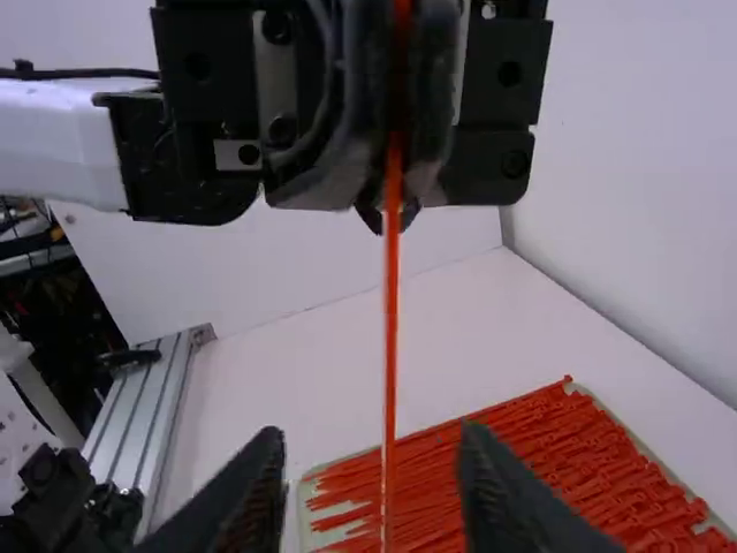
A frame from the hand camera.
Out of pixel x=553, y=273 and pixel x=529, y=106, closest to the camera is pixel x=529, y=106.
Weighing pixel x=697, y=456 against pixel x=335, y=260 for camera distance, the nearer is pixel x=697, y=456.
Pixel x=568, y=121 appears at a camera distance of 0.67 meters.
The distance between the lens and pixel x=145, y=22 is 0.65 meters.
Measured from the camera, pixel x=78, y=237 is 0.75 meters away.
